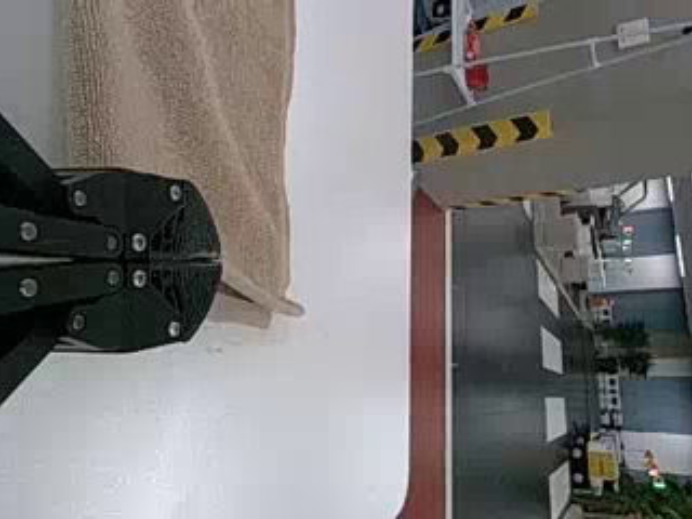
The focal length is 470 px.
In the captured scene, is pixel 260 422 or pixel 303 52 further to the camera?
pixel 303 52

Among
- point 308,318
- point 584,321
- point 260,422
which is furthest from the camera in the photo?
point 584,321

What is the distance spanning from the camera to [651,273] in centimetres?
1154.5

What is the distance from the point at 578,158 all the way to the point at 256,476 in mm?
2426

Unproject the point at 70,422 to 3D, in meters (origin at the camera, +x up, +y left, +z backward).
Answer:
(-0.069, 0.116, -0.206)

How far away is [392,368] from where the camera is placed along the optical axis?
0.462 m

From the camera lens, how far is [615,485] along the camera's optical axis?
7.146m

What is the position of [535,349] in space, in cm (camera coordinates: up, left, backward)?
(-109.9, -231.3, -557.8)

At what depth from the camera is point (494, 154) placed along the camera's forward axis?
230.8 cm

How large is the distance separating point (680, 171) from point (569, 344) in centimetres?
693.9

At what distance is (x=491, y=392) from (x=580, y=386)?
22.452ft

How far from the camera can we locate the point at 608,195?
9.792m

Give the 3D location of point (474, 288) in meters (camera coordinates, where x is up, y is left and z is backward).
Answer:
(-0.233, -1.025, -3.670)

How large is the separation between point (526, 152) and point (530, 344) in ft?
12.359

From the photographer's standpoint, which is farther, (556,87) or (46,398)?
(556,87)

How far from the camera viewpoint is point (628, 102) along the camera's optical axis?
1878 mm

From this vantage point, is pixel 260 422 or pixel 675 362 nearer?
pixel 260 422

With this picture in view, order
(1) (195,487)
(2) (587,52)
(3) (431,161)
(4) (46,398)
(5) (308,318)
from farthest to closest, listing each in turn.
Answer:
(3) (431,161)
(2) (587,52)
(5) (308,318)
(1) (195,487)
(4) (46,398)

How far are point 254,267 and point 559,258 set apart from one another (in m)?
7.662

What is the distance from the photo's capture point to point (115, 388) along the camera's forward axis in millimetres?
224

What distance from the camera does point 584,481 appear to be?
23.880ft

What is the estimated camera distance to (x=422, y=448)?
2.519 meters

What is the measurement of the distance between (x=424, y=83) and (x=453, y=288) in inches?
55.66
